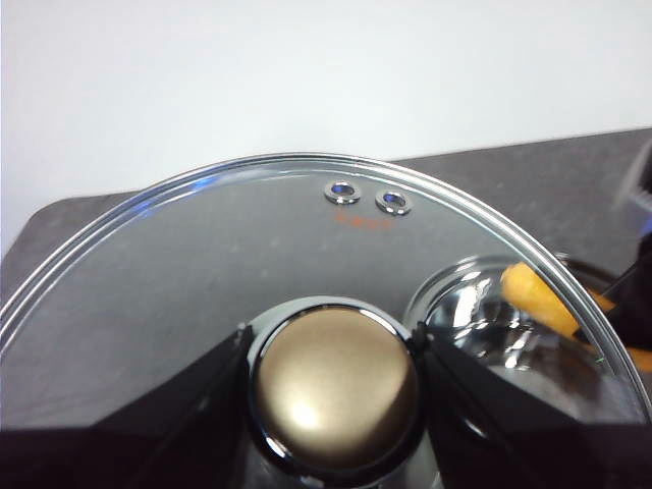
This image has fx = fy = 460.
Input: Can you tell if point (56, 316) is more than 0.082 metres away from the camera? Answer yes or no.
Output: yes
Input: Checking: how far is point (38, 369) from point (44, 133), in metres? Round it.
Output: 0.75
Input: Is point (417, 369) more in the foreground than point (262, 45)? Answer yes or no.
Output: yes
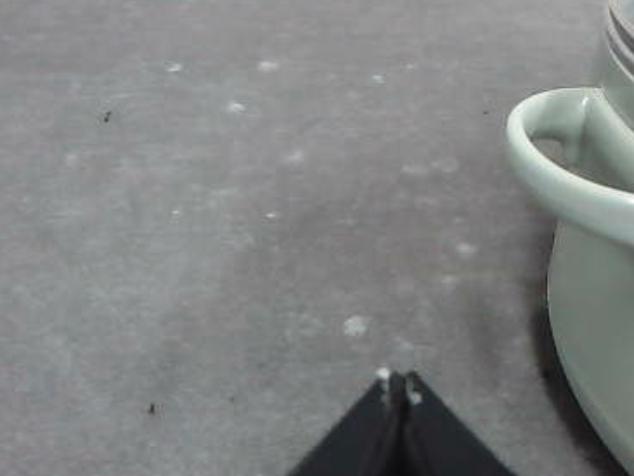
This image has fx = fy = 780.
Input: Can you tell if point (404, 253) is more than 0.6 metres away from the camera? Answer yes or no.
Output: no
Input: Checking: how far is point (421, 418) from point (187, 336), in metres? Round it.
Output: 0.23
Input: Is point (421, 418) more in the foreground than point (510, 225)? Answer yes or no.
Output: yes
